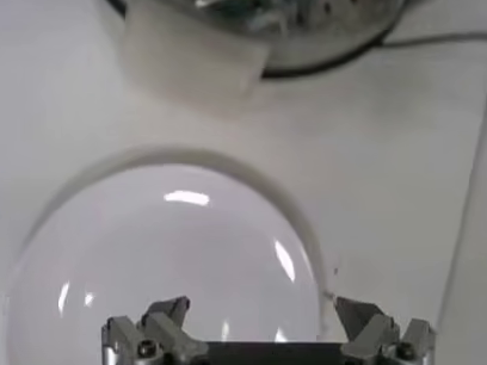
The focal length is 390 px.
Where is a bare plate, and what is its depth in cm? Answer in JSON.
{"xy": [156, 266], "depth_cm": 41.1}
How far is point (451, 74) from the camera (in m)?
0.489
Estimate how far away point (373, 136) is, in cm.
46.6
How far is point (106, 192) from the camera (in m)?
0.384
